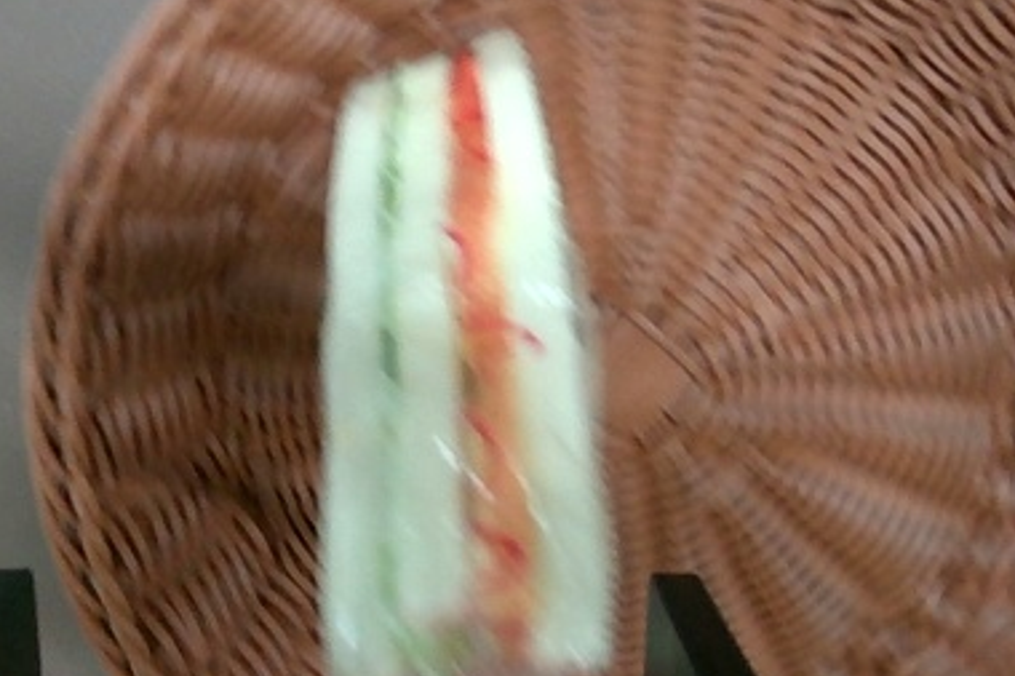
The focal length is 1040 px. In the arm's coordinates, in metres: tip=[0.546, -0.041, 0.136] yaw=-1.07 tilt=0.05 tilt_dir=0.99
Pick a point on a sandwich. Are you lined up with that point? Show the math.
Sandwich: at (452, 378)
Going straight down, the gripper lands at: (358, 546)
Offset right in the image ≈ 0.016 m
Offset up in the image ≈ 0.025 m
Image right, in the arm's axes = (cos(yaw), sin(yaw)) = (cos(-1.07), sin(-1.07)) = (0.480, -0.877)
Image up, in the arm's axes = (-sin(yaw), cos(yaw)) = (0.877, 0.480)
Move = offset right × image right + offset up × image up = 0.016 × (0.480, -0.877) + 0.025 × (0.877, 0.480) = (0.030, -0.002) m
New position = tip + move = (0.546, -0.041) + (0.030, -0.002) = (0.576, -0.043) m
Length of the move = √(0.030² + (-0.002)²) = 0.030 m
Lined up (within 0.02 m)? 0.030 ≥ 0.02, so no
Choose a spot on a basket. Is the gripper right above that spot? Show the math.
Basket: at (901, 273)
Going straight down, the gripper lands at: (358, 546)
Offset right in the image ≈ 0.133 m
Offset up in the image ≈ 0.033 m
Image right, in the arm's axes = (cos(yaw), sin(yaw)) = (cos(-1.07), sin(-1.07)) = (0.480, -0.877)
Image up, in the arm's axes = (-sin(yaw), cos(yaw)) = (0.877, 0.480)
Move = offset right × image right + offset up × image up = 0.133 × (0.480, -0.877) + 0.033 × (0.877, 0.480) = (0.093, -0.101) m
New position = tip + move = (0.546, -0.041) + (0.093, -0.101) = (0.639, -0.142) m
Length of the move = √(0.093² + (-0.101)²) = 0.137 m
Lined up (within 0.02 m)? 0.137 ≥ 0.02, so no
